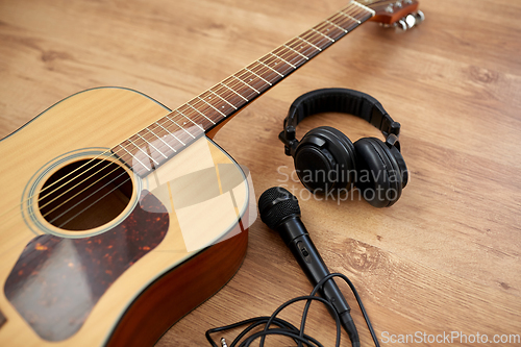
What does the black headphones measure across?
About 18.5 centimetres
Which is further into the scene, the headphone ear cushion at (377, 173) or the headphone headband?
The headphone headband
Can you estimate how long the headphone ear cushion at (377, 173) is?
About 9.4 centimetres
Checking: how far is the headphone ear cushion at (377, 173) from the headphone headband at (338, 105)?
About 20.4 centimetres
